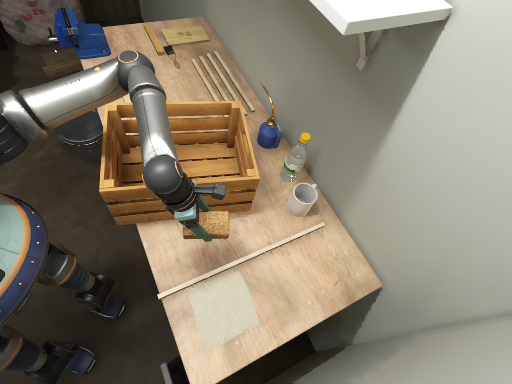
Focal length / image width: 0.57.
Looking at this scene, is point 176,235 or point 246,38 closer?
point 176,235

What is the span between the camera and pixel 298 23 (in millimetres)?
897

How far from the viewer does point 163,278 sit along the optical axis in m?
0.83

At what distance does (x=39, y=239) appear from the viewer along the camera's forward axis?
2.219ft

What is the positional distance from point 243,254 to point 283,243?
129 millimetres

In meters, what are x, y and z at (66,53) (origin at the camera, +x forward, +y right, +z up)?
(2.442, -1.560, 1.140)

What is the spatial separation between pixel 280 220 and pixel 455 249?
48.7 cm

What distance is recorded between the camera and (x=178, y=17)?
6.232 feet

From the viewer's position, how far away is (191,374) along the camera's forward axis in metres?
0.72

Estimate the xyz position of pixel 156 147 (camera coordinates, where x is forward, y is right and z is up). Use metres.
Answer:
(0.531, -0.178, 0.080)

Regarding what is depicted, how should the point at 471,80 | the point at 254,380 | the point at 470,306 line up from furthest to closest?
the point at 254,380
the point at 470,306
the point at 471,80

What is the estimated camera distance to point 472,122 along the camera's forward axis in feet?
1.81

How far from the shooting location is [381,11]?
18.35 inches

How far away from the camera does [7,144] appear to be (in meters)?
0.55

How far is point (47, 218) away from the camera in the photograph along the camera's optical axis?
174.3 centimetres

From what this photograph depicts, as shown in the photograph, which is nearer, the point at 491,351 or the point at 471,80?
the point at 491,351

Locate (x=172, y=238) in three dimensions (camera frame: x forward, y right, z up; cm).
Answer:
(89.3, -25.1, -14.0)

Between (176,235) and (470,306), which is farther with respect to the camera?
(176,235)

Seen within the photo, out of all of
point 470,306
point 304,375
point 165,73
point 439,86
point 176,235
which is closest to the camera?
point 439,86

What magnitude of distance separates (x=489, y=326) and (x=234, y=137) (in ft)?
2.78

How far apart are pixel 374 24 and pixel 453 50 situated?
195 mm

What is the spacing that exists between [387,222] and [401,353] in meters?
0.33

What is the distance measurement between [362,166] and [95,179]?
67.80 inches
